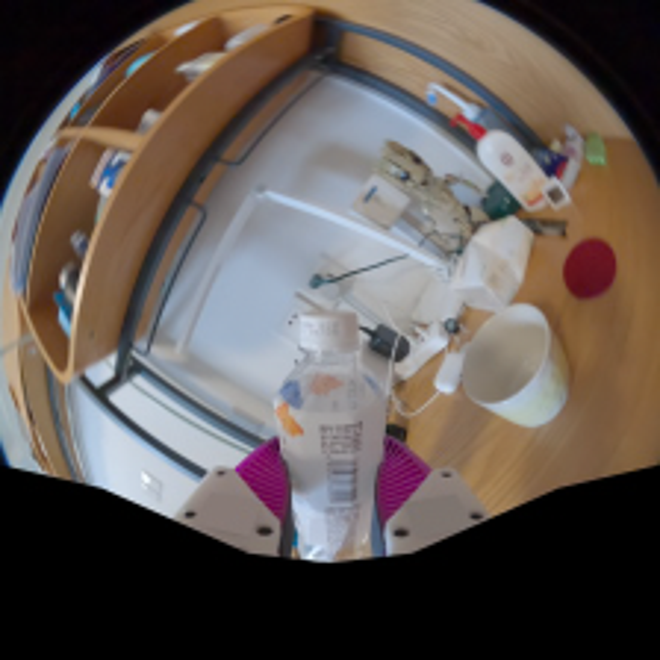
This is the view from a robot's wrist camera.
### Please tell me whether the white cup located at (511, 360) or the white roll located at (493, 263) is farther from the camera.
the white roll

### Seen from the camera, which is farther off, the spot at (166, 352) or the spot at (472, 134)?
the spot at (166, 352)

### What's the camera depth reading for the spot at (437, 419)?
31.0 cm

### Is it the spot at (543, 331) or the spot at (363, 246) that's farther from the camera?
the spot at (363, 246)

### Given 100 cm, is the spot at (246, 369) nearer the camera than that?
yes

### What's the 3D distance the white cup located at (511, 360) to the spot at (166, 352)?
63.6 cm

### Looking at this photo, what's the depth of the spot at (287, 325)?
50.4 cm

